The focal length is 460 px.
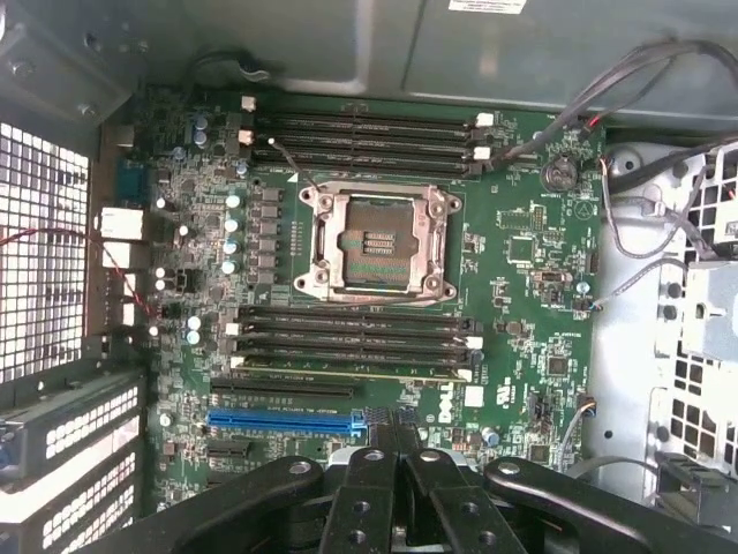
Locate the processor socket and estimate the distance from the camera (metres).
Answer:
(371, 242), 0.289 metres

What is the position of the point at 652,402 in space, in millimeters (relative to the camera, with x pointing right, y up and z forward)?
(198, -83, 313)

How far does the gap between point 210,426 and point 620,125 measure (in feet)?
1.111

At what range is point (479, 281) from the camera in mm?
294

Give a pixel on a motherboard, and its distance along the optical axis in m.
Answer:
[532, 266], 0.295 m

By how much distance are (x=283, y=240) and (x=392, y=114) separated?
0.346 ft

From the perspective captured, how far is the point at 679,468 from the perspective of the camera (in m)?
0.252

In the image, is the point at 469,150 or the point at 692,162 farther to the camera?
the point at 692,162

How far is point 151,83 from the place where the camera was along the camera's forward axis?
0.286m

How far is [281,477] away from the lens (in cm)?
9.5

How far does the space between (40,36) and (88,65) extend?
0.098 ft

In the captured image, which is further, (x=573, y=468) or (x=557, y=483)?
(x=573, y=468)

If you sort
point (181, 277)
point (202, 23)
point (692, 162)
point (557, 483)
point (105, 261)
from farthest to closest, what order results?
point (692, 162) → point (181, 277) → point (105, 261) → point (202, 23) → point (557, 483)

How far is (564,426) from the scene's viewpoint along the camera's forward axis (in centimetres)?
29.8

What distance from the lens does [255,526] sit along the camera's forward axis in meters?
0.088

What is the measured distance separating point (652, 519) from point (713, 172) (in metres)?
0.293

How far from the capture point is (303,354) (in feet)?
0.957

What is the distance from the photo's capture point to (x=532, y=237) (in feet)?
0.966

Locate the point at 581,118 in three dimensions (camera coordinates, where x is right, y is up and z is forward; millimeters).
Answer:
(135, 104, 285)
